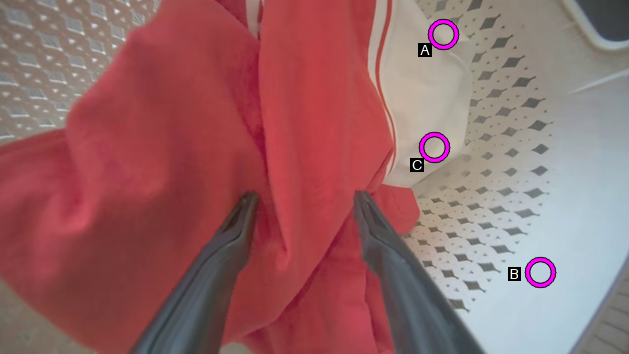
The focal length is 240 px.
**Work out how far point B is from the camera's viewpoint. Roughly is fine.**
10 cm

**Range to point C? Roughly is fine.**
16 cm

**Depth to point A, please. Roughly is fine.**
13 cm

